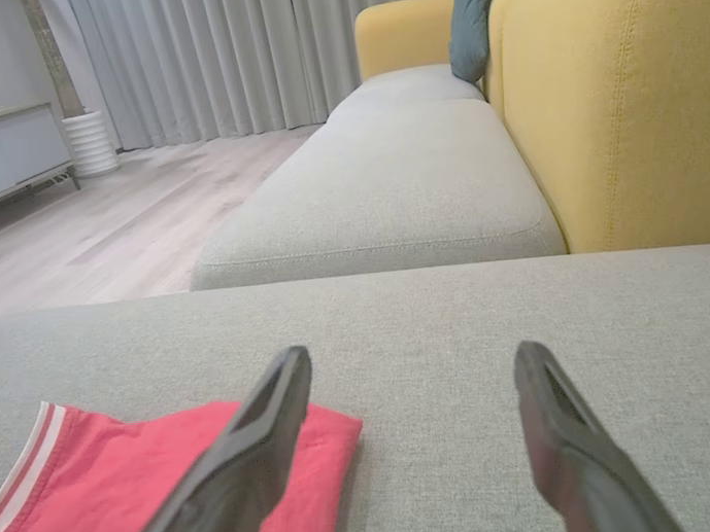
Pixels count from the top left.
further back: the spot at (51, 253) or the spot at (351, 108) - The spot at (51, 253).
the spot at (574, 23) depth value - 25.7 inches.
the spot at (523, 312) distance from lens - 15.8 inches.
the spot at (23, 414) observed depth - 16.1 inches.
